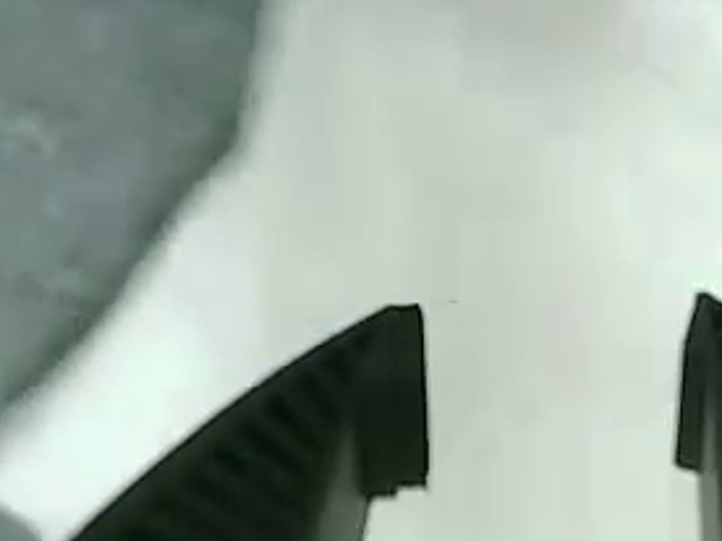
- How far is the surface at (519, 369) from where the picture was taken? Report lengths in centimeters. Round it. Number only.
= 23
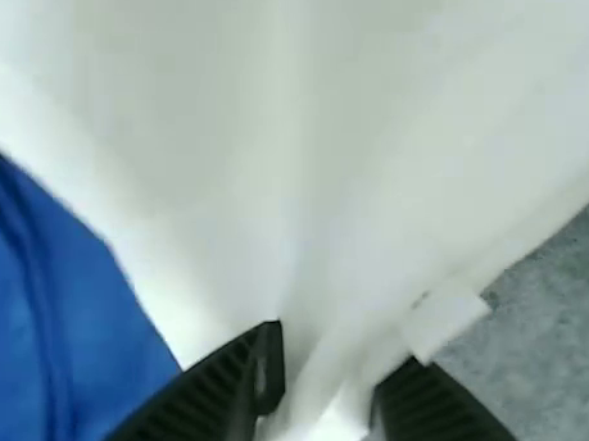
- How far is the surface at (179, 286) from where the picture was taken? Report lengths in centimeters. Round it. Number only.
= 15
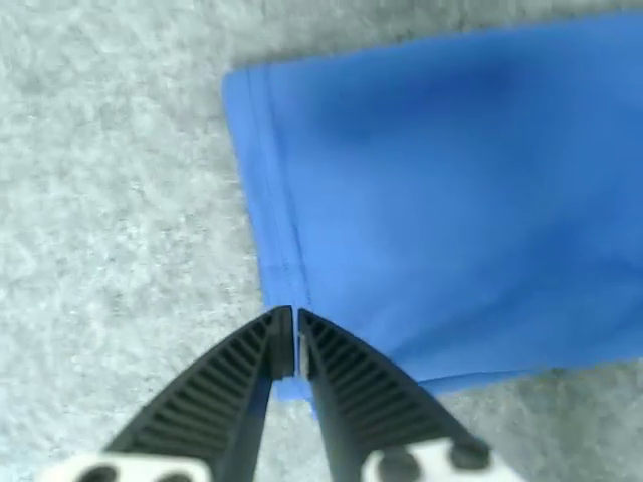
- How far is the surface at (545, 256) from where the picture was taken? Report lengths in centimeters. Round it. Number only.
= 19
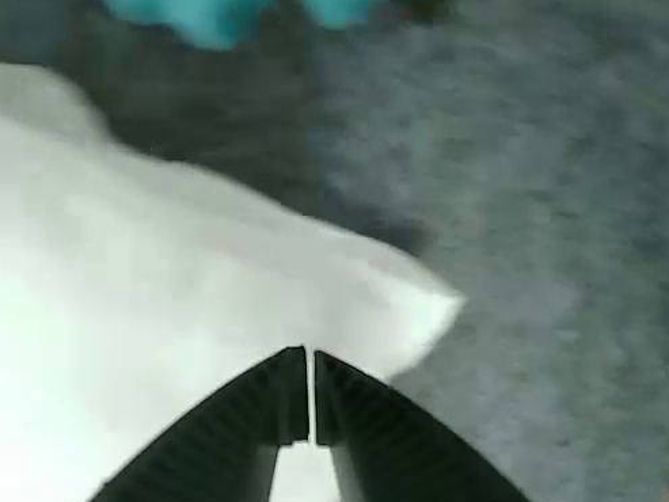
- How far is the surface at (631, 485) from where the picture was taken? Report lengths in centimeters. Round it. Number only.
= 17
